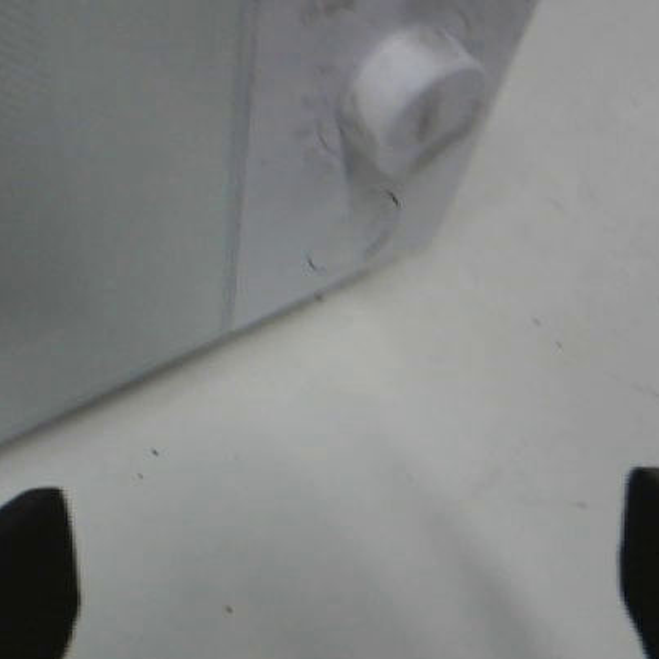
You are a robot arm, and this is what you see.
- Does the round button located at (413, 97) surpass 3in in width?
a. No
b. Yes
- a
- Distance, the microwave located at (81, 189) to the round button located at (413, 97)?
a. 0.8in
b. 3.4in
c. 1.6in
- b
